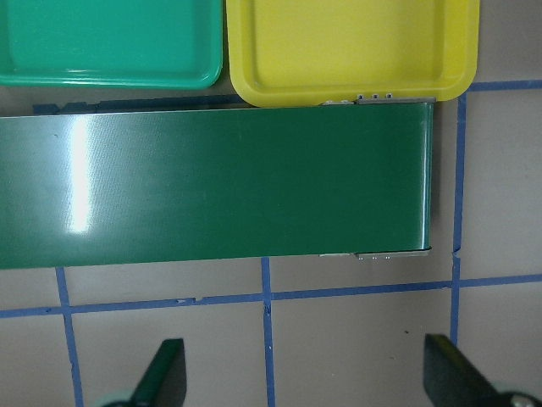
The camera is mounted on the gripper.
Input: The spot at x=517, y=47 — depth? Reply in plain English.
Output: In camera coordinates, the spot at x=517, y=47 has a depth of 45 cm.
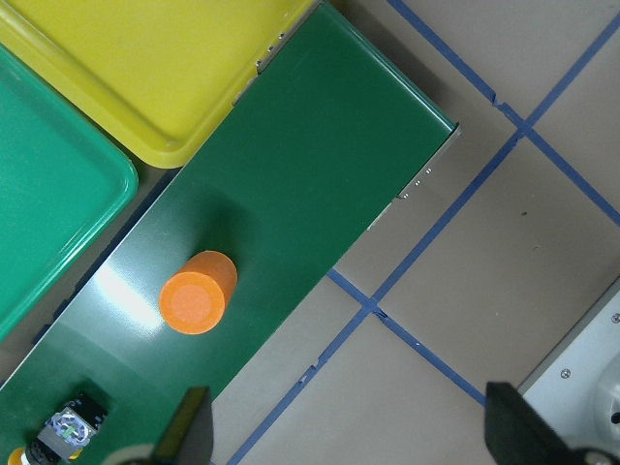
Input: The upright orange cylinder near x=197, y=293 — depth? Reply in plain English.
Output: In camera coordinates, the upright orange cylinder near x=197, y=293 has a depth of 32 cm.
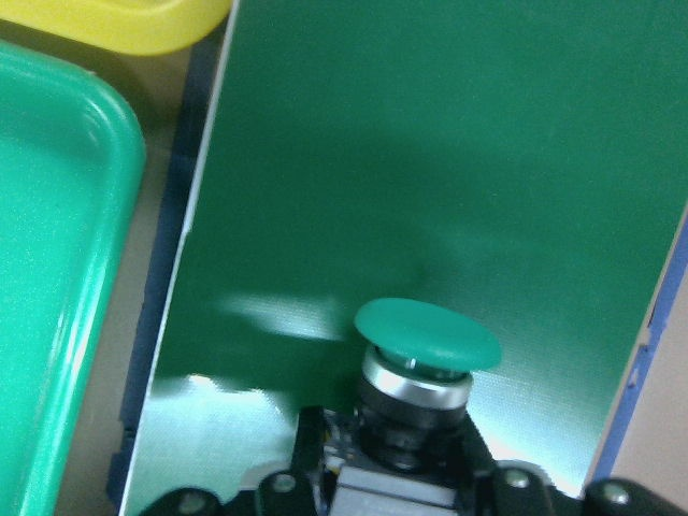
Input: The spot at x=137, y=331 — depth? Reply in plain English.
Output: In camera coordinates, the spot at x=137, y=331 has a depth of 21 cm.
